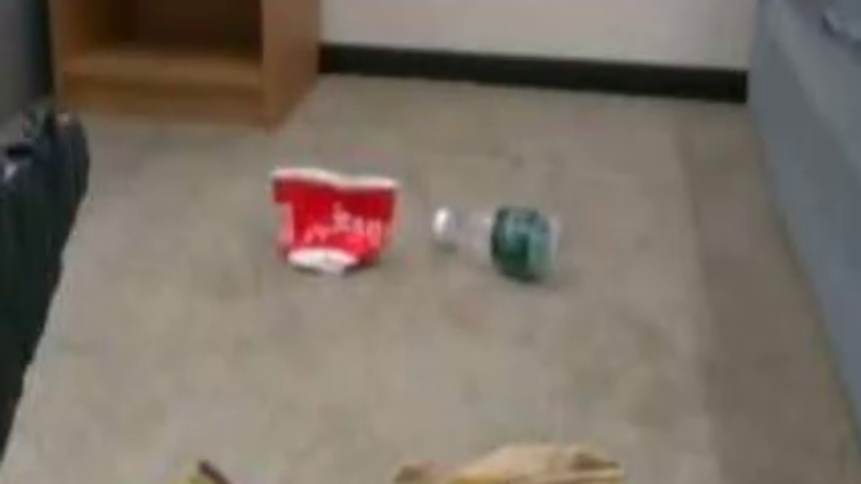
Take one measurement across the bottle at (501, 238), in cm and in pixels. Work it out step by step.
Real size ≈ 16.7 cm
Opposite edges: (432, 221), (556, 252)
Size in pixels = √((556 - 432)² + (252 - 221)²) = 128 px
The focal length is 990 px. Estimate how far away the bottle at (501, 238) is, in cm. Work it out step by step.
Depth = focal length · real size / size in pixels = 990 · 16.7 / 128 = 129.2 cm
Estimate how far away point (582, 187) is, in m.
1.458
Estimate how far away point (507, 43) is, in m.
1.887
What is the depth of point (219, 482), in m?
0.843
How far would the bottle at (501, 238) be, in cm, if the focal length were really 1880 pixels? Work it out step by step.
Depth = focal length · real size / size in pixels = 1880 · 16.7 / 128 = 245.3 cm
